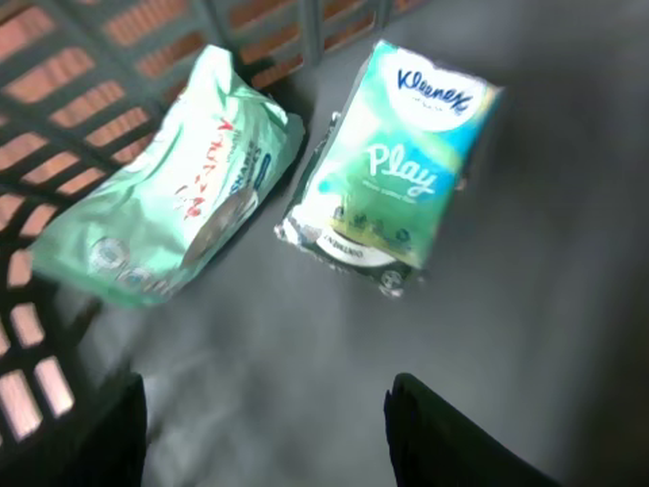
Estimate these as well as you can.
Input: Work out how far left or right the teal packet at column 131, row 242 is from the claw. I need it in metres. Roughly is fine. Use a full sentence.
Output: Measured left/right from the fingertips, the teal packet at column 131, row 242 sits 0.05m left.
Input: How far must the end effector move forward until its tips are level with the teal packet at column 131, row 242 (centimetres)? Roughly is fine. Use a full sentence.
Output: Looking down the gripper's axis, the fingertips are behind the teal packet at column 131, row 242 by 9cm.
